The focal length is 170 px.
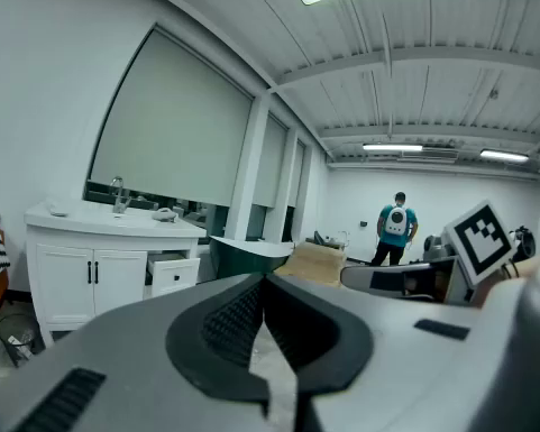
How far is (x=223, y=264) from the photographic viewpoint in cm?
158.2

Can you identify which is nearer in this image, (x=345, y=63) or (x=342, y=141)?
(x=345, y=63)

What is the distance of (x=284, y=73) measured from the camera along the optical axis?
1.921 metres

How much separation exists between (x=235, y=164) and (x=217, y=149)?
0.336 meters

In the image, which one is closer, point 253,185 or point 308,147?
point 253,185

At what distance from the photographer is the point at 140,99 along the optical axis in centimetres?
105.5

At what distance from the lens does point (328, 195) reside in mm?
4678

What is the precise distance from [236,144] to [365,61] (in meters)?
1.907

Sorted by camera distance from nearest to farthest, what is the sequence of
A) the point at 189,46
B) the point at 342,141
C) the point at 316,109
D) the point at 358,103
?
the point at 189,46
the point at 358,103
the point at 316,109
the point at 342,141

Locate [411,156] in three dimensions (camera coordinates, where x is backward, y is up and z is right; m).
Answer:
(-3.270, 1.311, 3.436)

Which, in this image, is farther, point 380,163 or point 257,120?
point 380,163

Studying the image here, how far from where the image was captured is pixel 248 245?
2.138 metres

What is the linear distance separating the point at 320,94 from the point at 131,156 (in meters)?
2.735

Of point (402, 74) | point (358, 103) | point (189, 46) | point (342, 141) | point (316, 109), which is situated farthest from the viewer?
point (342, 141)

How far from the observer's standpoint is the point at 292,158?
2.948 m

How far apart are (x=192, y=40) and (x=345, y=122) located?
2979 mm

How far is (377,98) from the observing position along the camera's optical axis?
6.656ft

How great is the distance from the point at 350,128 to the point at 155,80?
3.415 m

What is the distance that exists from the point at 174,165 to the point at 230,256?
1.046 m

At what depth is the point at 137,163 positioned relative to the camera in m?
1.205

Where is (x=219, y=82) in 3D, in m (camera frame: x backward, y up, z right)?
(-1.642, 1.633, -0.618)

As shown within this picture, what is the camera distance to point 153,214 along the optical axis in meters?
1.203

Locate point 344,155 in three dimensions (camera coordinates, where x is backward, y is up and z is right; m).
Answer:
(-4.465, 1.695, 2.153)
